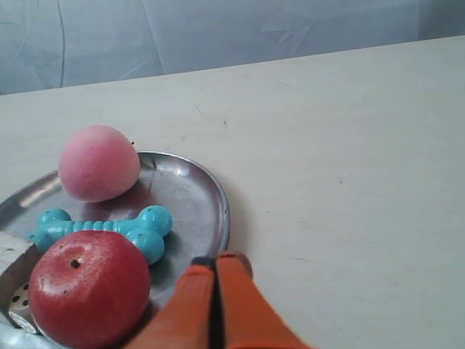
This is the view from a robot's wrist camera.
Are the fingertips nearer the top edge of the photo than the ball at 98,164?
no
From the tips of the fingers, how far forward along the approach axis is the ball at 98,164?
25.6cm
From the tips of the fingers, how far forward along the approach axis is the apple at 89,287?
10.5cm
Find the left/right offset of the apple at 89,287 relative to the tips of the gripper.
7.5cm to the left
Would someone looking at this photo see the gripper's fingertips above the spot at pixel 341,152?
no
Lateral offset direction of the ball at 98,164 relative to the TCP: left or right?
left
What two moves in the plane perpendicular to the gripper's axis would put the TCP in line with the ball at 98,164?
10.8cm to the left; 4.6cm down
